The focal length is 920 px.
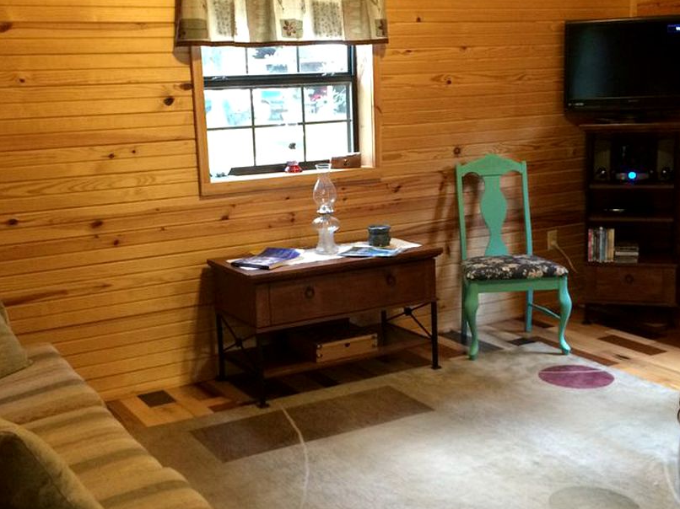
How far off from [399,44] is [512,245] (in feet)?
4.49

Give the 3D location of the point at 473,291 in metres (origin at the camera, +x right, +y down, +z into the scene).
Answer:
(0.67, 0.18, 4.61)

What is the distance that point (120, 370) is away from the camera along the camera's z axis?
424 cm

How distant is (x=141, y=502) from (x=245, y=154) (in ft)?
8.52

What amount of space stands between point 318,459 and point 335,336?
0.92 m

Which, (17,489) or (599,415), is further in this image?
(599,415)

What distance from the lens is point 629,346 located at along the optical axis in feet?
15.7

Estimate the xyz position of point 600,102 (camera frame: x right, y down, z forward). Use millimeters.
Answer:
(1440, -842, 5075)

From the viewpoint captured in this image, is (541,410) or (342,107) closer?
(541,410)

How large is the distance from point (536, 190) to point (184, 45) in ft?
7.38

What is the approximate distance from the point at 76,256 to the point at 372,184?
1532mm

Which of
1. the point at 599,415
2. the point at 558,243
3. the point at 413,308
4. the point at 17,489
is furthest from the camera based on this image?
the point at 558,243

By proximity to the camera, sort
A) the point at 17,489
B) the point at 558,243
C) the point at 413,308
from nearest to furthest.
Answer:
the point at 17,489 < the point at 413,308 < the point at 558,243

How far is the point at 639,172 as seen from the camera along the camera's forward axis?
199 inches

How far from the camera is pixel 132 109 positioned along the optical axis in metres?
4.08

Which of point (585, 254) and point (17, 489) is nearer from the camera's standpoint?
point (17, 489)

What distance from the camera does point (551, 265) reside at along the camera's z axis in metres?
4.61

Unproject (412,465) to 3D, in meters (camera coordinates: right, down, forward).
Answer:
(0.27, 0.79, 3.41)

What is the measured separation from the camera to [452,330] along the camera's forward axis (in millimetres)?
5132

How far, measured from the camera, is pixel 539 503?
308 centimetres

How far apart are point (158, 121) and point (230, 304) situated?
89 cm

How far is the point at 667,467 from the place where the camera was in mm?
3319

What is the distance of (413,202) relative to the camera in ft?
16.1
